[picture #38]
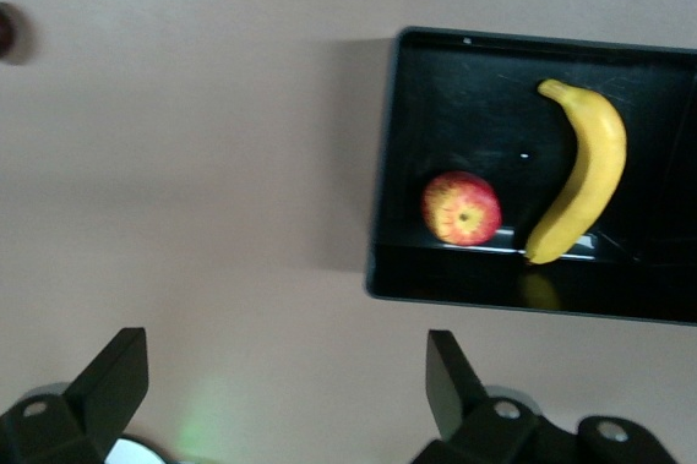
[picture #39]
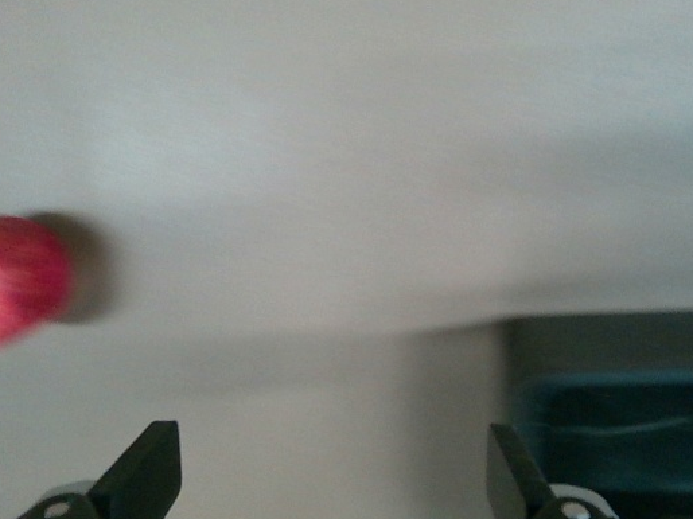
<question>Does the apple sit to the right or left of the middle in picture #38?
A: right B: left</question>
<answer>A</answer>
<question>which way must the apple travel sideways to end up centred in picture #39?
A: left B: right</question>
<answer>B</answer>
